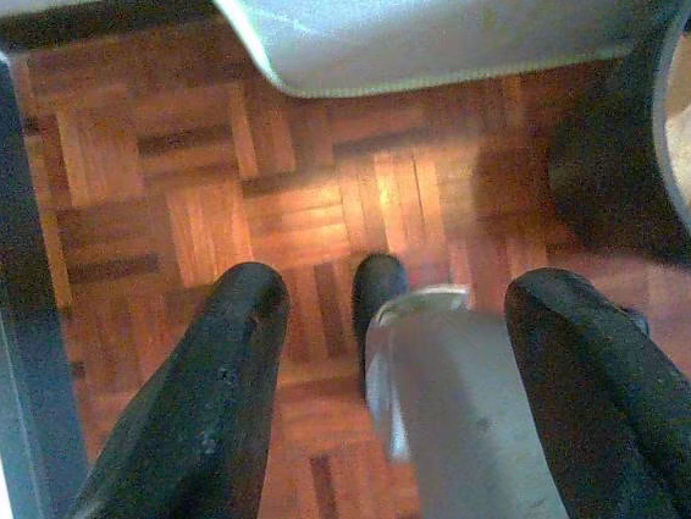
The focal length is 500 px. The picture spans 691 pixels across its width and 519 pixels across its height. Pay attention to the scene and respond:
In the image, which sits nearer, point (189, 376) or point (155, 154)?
point (189, 376)

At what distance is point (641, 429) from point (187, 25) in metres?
0.669

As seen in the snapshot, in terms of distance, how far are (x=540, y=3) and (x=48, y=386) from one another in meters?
0.693

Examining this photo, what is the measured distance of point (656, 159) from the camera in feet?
1.157

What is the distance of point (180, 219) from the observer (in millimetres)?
639

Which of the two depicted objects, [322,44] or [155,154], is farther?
[155,154]

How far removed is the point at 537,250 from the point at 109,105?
0.570m

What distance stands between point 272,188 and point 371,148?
5.21 inches

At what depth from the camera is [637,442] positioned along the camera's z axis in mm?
58

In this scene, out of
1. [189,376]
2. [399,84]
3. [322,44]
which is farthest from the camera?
[399,84]

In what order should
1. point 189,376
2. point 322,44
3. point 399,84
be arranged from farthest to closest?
point 399,84 > point 322,44 > point 189,376

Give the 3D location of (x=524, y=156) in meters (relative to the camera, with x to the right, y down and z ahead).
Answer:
(0.219, -0.126, 0.600)

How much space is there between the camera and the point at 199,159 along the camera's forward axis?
2.061 ft

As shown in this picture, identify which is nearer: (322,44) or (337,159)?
(322,44)

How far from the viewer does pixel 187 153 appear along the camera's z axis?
2.064ft

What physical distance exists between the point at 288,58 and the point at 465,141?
9.94 inches

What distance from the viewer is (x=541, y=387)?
87 millimetres

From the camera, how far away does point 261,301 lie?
85 millimetres

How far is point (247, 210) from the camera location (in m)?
0.630

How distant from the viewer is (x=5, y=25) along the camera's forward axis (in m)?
0.564

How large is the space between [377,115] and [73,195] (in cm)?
40.1

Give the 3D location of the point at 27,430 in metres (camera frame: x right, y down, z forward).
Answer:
(-0.378, 0.204, 0.601)

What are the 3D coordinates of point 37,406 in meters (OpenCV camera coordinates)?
(-0.375, 0.179, 0.614)
